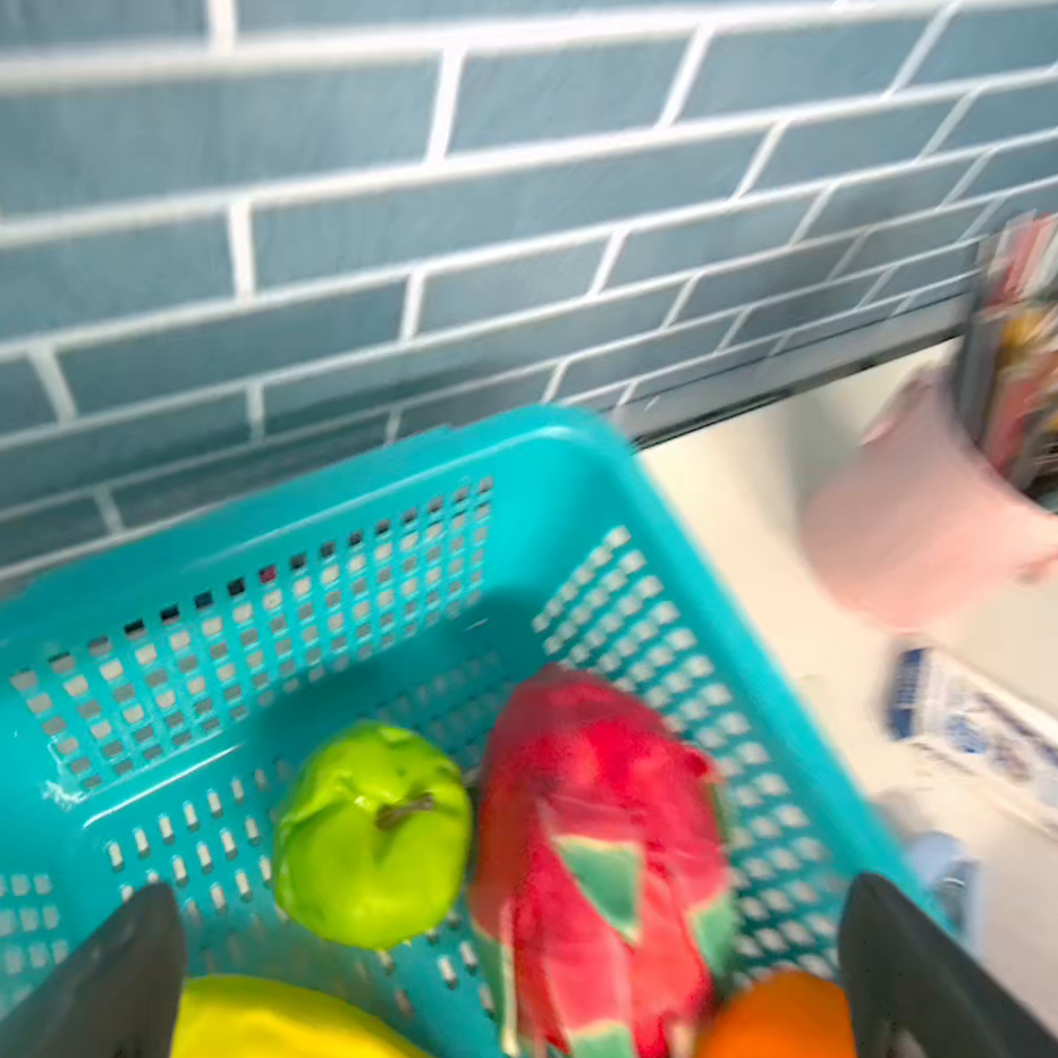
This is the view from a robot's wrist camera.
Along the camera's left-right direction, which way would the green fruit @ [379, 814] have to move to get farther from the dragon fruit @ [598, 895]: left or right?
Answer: Left
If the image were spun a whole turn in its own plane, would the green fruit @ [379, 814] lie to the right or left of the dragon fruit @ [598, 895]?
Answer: Left
